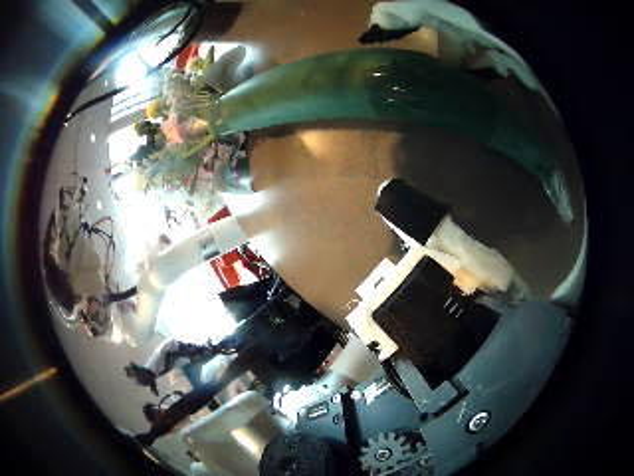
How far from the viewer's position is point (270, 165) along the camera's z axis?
0.488 feet

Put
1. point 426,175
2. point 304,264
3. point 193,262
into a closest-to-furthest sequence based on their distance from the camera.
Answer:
point 426,175, point 304,264, point 193,262

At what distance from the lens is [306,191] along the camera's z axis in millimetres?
130

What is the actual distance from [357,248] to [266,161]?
0.429 feet

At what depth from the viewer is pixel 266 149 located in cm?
14.2

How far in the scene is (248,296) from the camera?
0.446 m

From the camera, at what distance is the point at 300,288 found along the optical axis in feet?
0.742

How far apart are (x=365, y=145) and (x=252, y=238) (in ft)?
0.841

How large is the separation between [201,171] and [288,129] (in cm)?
12.3

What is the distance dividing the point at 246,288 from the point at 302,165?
47.6cm

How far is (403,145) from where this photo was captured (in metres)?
0.066

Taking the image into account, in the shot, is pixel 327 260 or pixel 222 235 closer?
pixel 327 260

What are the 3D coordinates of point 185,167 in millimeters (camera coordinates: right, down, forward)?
(-149, -78, 131)

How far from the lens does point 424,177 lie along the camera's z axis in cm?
6.5

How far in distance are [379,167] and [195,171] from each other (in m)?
0.194

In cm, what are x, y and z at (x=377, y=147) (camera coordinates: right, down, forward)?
(3.8, -5.0, 7.5)

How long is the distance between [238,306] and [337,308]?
362 mm

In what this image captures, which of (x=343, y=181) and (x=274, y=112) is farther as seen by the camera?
(x=343, y=181)

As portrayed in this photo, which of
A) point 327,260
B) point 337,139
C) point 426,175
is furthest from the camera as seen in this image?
point 327,260

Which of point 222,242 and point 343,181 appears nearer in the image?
point 343,181

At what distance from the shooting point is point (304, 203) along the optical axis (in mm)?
139

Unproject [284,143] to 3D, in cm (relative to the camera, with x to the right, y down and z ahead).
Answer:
(-2.6, -8.3, 12.2)

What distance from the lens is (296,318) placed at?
375 millimetres
